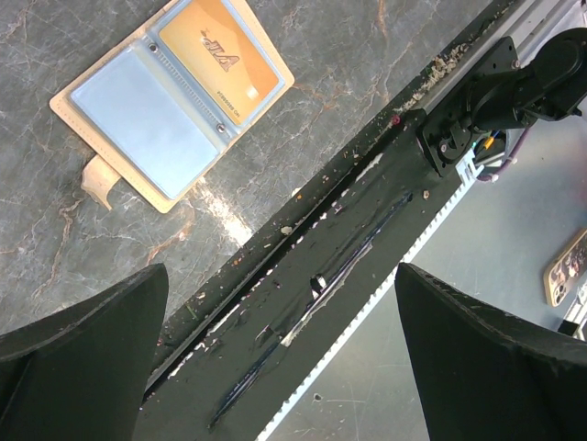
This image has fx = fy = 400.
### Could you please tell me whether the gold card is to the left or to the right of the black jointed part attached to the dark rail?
Left

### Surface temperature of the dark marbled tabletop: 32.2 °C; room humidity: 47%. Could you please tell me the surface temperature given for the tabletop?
32.2 °C

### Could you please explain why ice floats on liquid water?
Ice floats because it is less dense than liquid water.

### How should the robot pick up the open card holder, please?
Gently, by its edge, keeping it level

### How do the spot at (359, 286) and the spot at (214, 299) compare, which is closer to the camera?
spot at (214, 299)

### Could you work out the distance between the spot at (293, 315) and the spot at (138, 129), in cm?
21.3

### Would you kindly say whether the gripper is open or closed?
The gripper is open.

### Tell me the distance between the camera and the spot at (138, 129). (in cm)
27.1

